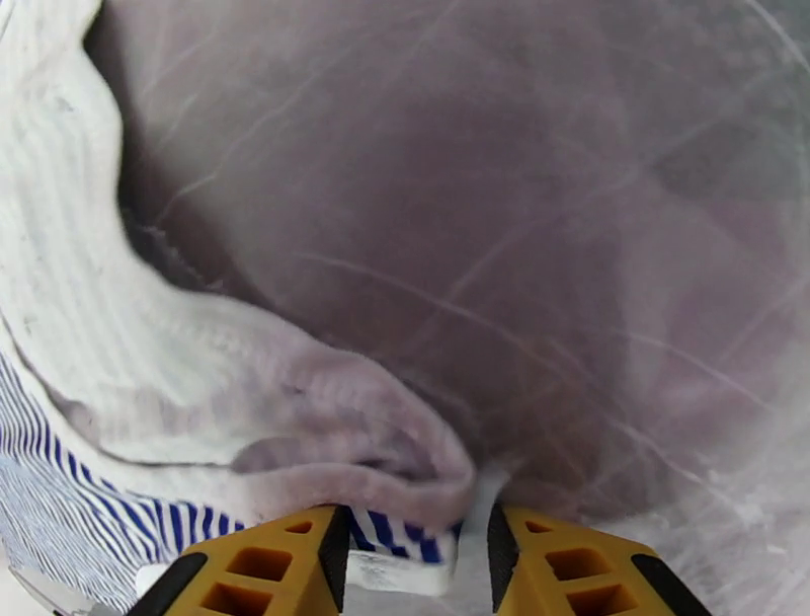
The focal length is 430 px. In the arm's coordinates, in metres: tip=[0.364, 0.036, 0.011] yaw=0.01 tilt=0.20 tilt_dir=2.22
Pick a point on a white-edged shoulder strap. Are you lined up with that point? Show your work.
White-edged shoulder strap: pixel (395, 486)
Spot straight below the gripper: (426, 522)
Gap right in the picture ≈ -0.007 m
Gap up in the picture ≈ 0.011 m
Picture right, in the arm's axes = (cos(yaw), sin(yaw)) = (cos(0.01), sin(0.01)) = (1.000, 0.010)
Picture up, in the arm's axes = (-sin(yaw), cos(yaw)) = (-0.010, 1.000)
Move = gap right * picture right + gap up * picture up = -0.007 * (1.000, 0.010) + 0.011 * (-0.010, 1.000) = (-0.007, 0.011) m
Target = tip + move = (0.364, 0.036) + (-0.007, 0.011) = (0.357, 0.047) m
Distance to move = sqrt((-0.007)^2 + 0.011^2) = 0.013 m
Lined up (within 0.02 m)? 0.013 < 0.02, so yes
